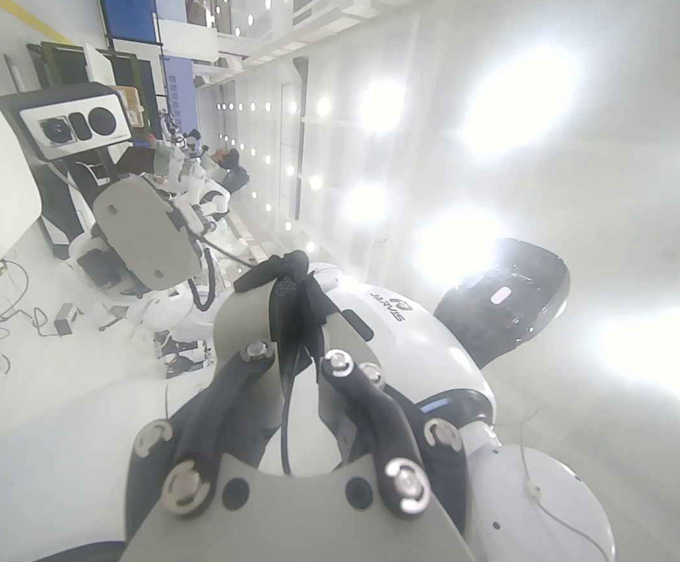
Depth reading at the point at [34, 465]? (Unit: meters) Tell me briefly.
The depth is 0.26 meters.
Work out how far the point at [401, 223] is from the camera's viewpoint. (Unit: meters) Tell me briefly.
The depth is 4.44 meters.
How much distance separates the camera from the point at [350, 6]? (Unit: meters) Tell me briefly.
The point at [350, 6] sits about 3.94 meters away.
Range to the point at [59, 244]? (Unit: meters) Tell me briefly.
1.80 meters.
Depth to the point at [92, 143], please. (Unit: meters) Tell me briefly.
0.19 meters from the camera.
